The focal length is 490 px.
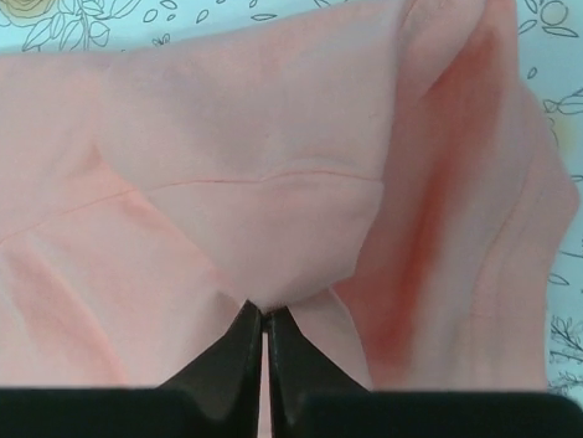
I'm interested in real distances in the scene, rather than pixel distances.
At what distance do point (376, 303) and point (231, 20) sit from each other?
0.387 feet

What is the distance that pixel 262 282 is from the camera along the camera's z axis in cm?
15.5

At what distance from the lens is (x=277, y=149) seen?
157 mm

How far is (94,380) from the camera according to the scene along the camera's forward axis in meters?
0.220

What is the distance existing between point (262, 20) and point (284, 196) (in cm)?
7.2

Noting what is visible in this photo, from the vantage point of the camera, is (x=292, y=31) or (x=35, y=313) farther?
(x=35, y=313)

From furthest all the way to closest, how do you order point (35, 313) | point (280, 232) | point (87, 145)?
1. point (35, 313)
2. point (87, 145)
3. point (280, 232)

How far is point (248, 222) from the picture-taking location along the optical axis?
15.6cm

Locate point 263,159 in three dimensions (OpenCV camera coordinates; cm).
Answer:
(-0.9, -1.9, 15.7)

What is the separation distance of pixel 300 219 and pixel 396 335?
0.061 meters

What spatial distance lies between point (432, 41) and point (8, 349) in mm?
236

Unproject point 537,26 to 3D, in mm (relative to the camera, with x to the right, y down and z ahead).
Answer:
(80, -63, 165)

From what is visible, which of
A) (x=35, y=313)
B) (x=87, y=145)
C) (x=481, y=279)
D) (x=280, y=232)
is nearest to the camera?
(x=280, y=232)

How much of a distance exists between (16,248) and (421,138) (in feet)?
0.598

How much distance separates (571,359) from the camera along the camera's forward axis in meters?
0.187

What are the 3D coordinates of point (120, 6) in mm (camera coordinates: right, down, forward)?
(-67, -83, 191)

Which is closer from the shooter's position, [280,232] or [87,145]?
[280,232]

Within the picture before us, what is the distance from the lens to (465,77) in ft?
0.531

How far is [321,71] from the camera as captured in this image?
0.524 feet

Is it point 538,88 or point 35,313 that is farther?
point 35,313

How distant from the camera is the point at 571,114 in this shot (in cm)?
16.8

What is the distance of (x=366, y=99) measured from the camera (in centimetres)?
15.5

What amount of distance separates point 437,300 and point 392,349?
0.080ft
